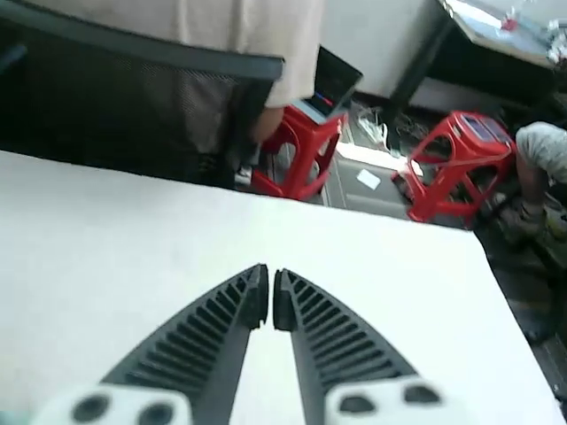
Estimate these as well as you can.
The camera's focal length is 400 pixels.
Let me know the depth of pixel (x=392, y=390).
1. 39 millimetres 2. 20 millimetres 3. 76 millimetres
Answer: 3
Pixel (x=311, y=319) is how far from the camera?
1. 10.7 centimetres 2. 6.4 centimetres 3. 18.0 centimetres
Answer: 1
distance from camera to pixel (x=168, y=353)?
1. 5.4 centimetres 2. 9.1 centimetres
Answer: 2
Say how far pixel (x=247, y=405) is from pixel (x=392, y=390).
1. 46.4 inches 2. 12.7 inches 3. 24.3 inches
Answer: 2
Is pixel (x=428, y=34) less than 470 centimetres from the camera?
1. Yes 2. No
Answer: 1
